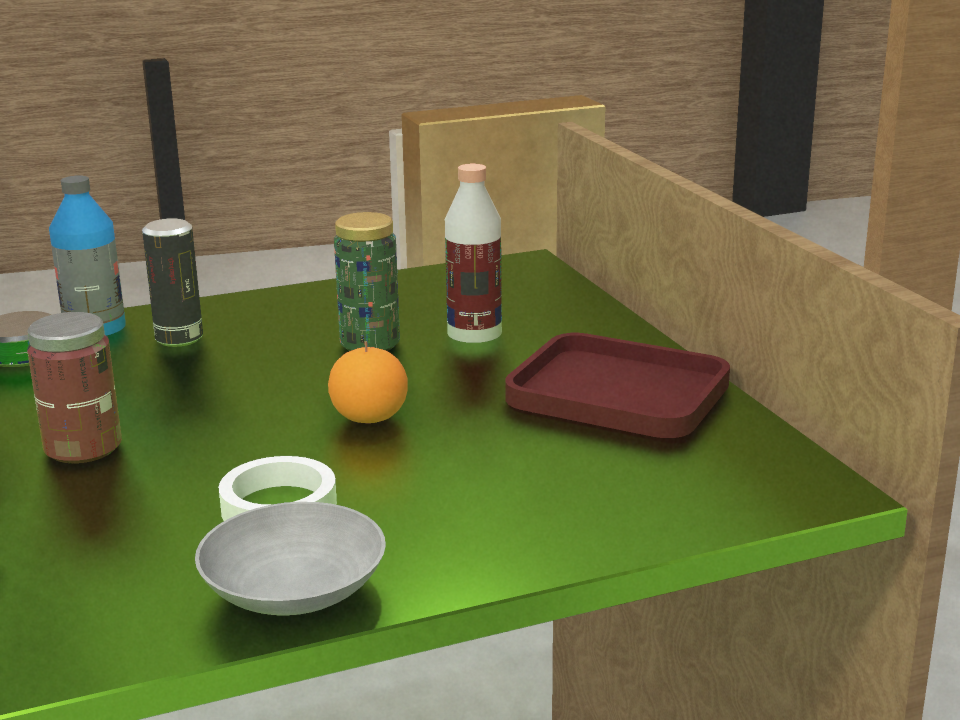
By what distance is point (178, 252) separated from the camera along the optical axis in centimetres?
143.8

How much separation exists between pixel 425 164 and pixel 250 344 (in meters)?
1.59

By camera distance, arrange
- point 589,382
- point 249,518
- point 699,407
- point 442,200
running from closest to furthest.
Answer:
point 249,518
point 699,407
point 589,382
point 442,200

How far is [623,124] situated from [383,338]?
311.0 cm

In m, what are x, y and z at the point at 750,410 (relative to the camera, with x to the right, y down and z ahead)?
(0.265, 0.050, 1.312)

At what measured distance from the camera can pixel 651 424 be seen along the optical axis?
1.26m

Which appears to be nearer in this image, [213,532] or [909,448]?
[213,532]

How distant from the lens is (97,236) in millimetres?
1472

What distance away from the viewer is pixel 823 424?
1.26 metres

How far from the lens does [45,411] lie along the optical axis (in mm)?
1206

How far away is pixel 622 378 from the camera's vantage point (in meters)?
1.38

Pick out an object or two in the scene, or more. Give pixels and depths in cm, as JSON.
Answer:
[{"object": "bottle", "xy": [473, 260], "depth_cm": 144.3}, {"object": "jar", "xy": [367, 281], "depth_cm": 141.5}]

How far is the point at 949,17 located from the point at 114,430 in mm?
1549

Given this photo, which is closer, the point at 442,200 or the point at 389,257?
the point at 389,257

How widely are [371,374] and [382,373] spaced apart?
0.035 ft

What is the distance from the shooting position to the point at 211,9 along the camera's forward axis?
395.1cm

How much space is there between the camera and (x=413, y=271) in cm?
170.1

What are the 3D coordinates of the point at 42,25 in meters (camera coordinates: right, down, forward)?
(-1.260, -0.964, 3.853)
